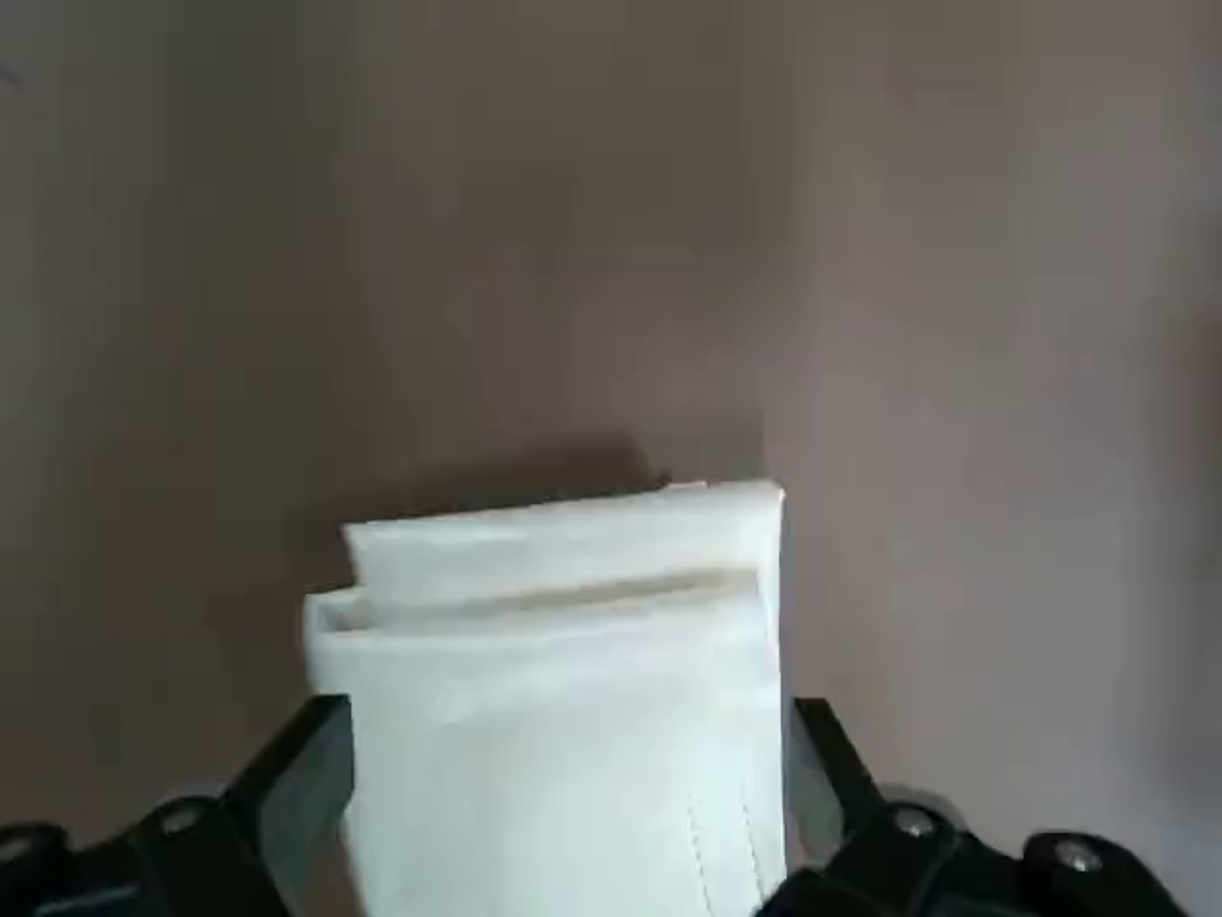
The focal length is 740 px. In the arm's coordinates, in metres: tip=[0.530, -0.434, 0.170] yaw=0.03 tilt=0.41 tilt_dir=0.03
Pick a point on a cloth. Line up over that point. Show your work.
Cloth: at (556, 658)
Spot straight below the gripper: (456, 562)
Error right in the picture ≈ 0.034 m
Error up in the picture ≈ -0.036 m
Picture right, in the arm's axes = (cos(yaw), sin(yaw)) = (cos(0.03), sin(0.03)) = (1.000, 0.030)
Picture up, in the arm's axes = (-sin(yaw), cos(yaw)) = (-0.030, 1.000)
Move = error right × picture right + error up × picture up = 0.034 × (1.000, 0.030) + (-0.036) × (-0.030, 1.000) = (0.035, -0.035) m
Target = tip + move = (0.530, -0.434) + (0.035, -0.035) = (0.565, -0.469) m
Length of the move = √(0.035² + (-0.035)²) = 0.049 m
Lined up already (within 0.02 m)? 0.049 ≥ 0.02, so no
